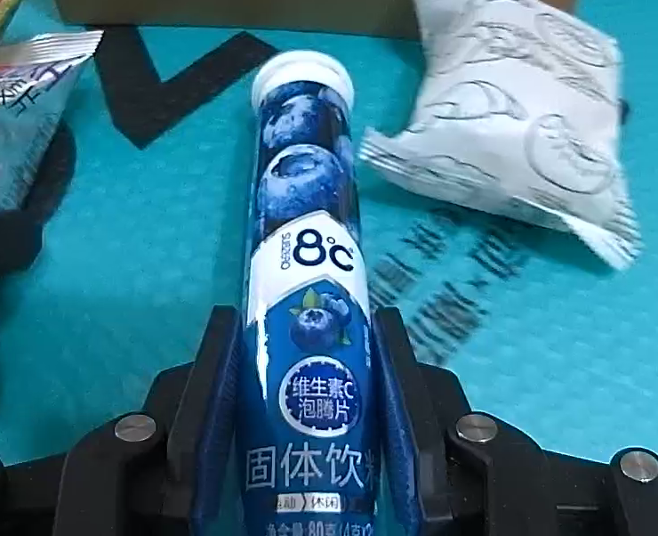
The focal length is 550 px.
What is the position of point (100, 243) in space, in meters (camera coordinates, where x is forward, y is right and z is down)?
(0.167, -0.074, -0.006)

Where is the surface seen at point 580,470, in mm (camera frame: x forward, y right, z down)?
(78, 40, 34)

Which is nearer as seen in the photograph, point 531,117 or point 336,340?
point 336,340

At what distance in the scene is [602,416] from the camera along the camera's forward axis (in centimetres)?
14.0

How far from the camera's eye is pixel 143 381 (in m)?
0.147

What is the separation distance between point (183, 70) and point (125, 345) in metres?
0.114

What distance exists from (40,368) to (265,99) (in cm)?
10.6

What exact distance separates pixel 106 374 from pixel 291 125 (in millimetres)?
88

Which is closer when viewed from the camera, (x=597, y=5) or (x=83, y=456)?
(x=83, y=456)

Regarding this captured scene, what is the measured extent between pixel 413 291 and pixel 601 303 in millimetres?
60

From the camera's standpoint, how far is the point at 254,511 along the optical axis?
92 millimetres

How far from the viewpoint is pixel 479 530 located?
6.8cm

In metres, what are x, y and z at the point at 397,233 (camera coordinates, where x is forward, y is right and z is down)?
(0.168, 0.021, -0.010)

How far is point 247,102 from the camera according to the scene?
0.194 m

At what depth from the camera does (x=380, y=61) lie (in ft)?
0.667

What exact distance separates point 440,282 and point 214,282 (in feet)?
0.219

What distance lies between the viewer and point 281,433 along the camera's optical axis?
3.79 inches

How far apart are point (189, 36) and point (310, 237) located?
14.3 cm

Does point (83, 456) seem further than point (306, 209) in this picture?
No

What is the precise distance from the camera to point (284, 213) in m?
0.123

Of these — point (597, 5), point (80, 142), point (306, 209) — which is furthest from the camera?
point (597, 5)

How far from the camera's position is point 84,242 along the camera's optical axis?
0.167 metres

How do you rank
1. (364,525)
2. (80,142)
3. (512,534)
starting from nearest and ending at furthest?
(512,534)
(364,525)
(80,142)
